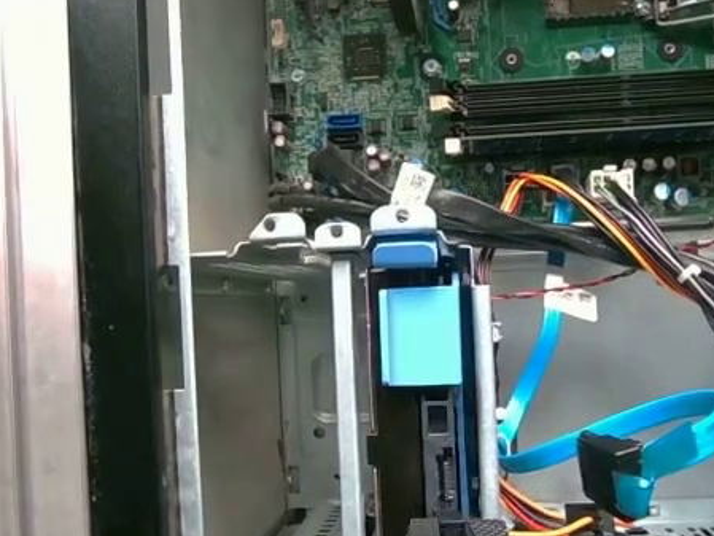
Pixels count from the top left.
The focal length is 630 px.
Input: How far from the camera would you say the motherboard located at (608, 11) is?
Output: 29.7 centimetres
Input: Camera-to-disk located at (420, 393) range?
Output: 17.0 centimetres
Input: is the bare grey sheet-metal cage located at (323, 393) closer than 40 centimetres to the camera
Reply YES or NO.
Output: YES
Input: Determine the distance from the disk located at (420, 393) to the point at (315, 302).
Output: 16.4 centimetres
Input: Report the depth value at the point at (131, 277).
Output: 16.2 centimetres
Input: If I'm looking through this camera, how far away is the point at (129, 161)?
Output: 16.3 centimetres
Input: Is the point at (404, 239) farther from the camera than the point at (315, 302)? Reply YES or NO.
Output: NO
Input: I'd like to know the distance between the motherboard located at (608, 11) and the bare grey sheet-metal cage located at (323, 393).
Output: 23.4 centimetres
